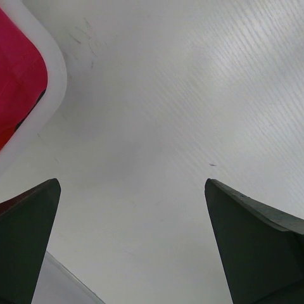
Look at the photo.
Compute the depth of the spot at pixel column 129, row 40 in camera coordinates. That's 24.9 cm.
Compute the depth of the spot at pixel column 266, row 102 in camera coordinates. That's 26.0 cm.
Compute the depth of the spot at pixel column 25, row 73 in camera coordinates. That's 17.0 cm.
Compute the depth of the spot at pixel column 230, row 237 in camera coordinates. That's 11.5 cm.
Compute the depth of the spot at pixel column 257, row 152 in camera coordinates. That's 28.2 cm.
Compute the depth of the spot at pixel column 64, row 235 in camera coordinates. That's 36.2 cm.
